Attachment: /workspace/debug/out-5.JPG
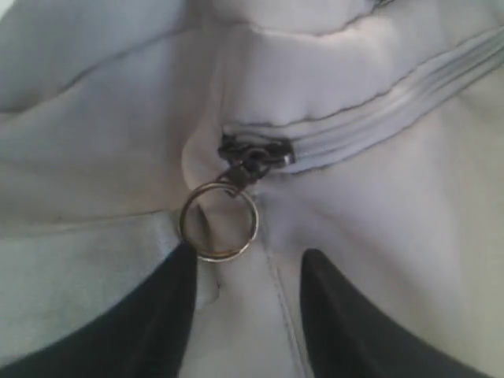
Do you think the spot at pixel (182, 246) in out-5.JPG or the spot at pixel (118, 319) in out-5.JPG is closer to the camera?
the spot at pixel (118, 319) in out-5.JPG

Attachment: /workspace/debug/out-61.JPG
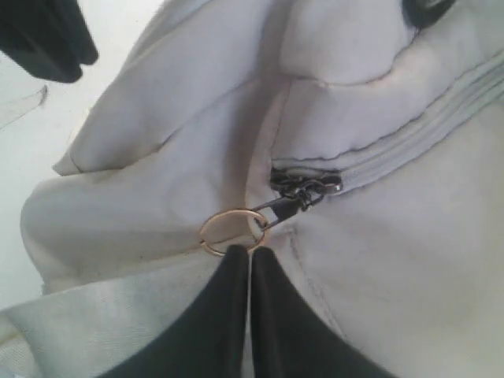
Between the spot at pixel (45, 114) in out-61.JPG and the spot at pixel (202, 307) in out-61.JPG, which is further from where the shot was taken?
the spot at pixel (45, 114) in out-61.JPG

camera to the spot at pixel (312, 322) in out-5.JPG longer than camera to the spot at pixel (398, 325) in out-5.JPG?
yes

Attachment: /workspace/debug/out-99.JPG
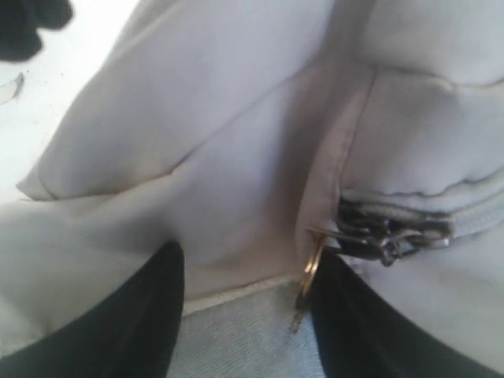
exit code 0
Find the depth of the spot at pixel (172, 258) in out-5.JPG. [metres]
0.101 meters

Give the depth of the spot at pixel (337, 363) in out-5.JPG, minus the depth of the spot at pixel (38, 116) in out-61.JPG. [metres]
-0.197 meters

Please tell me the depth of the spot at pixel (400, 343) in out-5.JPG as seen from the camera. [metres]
0.072 meters

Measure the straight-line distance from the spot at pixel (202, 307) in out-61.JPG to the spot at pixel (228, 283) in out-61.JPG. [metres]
0.011 meters

